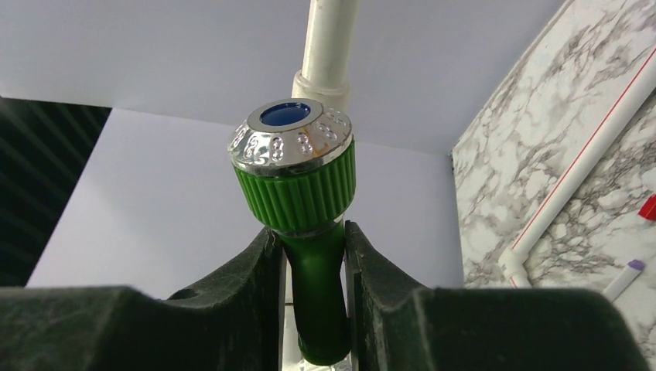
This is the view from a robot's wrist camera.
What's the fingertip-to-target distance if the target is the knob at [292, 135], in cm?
6.5 centimeters
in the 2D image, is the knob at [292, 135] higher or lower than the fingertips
higher
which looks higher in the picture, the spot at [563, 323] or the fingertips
the fingertips
